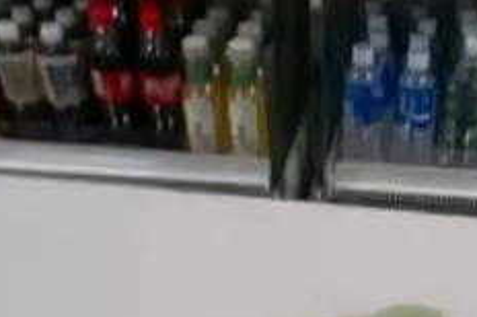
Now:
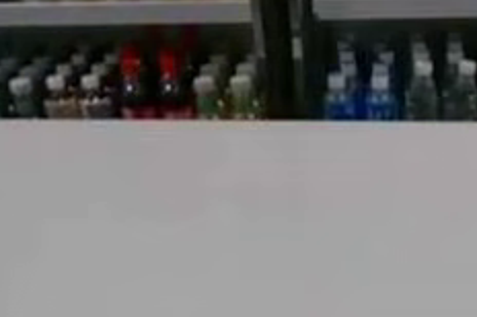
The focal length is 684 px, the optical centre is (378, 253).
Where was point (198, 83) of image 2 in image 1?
[188, 45]
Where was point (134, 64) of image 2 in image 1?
[109, 15]
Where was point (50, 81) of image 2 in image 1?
[1, 29]
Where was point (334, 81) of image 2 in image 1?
[360, 55]
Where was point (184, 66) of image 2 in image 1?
[172, 20]
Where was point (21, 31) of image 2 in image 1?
out of view
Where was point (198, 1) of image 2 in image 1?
out of view
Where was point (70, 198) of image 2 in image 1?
out of view
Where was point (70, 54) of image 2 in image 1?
out of view
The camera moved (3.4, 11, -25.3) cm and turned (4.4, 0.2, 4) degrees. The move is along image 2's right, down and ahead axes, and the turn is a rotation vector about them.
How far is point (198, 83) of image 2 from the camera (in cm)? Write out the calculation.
Match in image 1: (188, 45)
Lens distortion: small
Corrected for the turn = (188, 45) rotated by (-4.4, -0.2, -4) degrees = (177, 114)
Disparity in y = 114 - 83 = 31 px
Pixels from centre = 114 - 253 = -139 px
Depth = (focal length * move down - pixels from centre * move ahead) / disparity = (684 * 11 - (-139) * (-25.3)) / 31 = (7524 - 3516.7) / 31 = 4007.3 / 31 = 129.3 cm
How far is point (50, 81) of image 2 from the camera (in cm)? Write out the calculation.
Match in image 1: (1, 29)
Lens distortion: small
Corrected for the turn = (1, 29) rotated by (-4.4, -0.2, -4) degrees = (-7, 112)
Disparity in x = -7 - 50 = -57 px
Pixels from centre = -7 - 378 = -385 px
Depth = (focal length * move right - pixels from centre * move ahead) / disparity = (684 * 3.4 - (-385) * (-25.3)) / (-57) = (2325.6 - 9740.5) / (-57) = -7414.9 / (-57) = 130.1 cm
